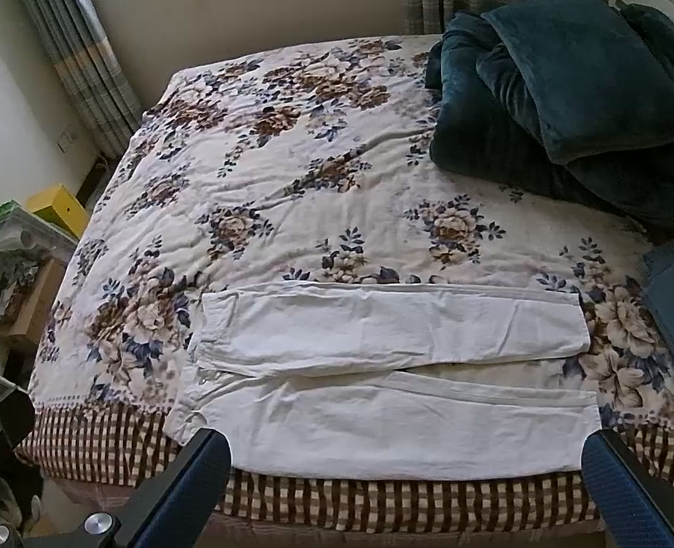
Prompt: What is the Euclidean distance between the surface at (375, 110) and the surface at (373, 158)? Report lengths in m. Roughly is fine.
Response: 0.3

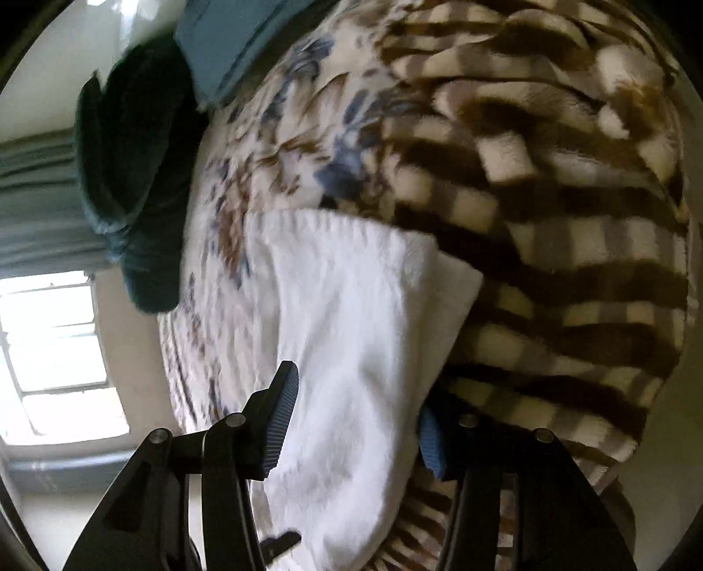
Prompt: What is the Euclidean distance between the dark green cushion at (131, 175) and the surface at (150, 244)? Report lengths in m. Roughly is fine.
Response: 0.2

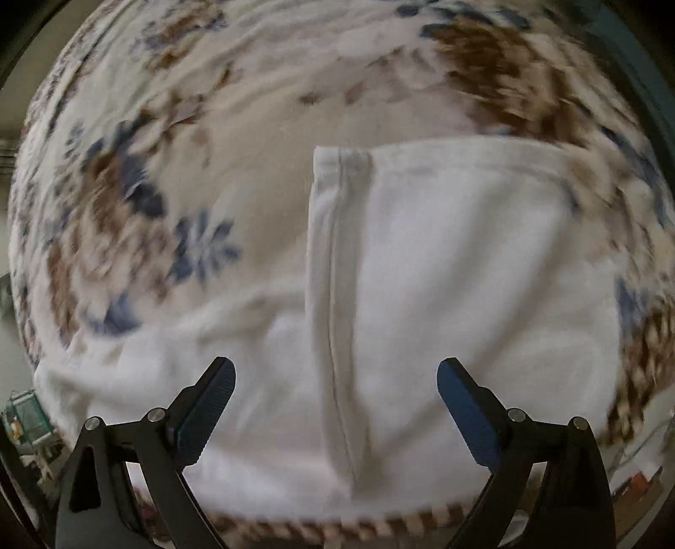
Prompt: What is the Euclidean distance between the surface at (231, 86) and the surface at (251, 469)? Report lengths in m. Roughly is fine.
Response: 0.4

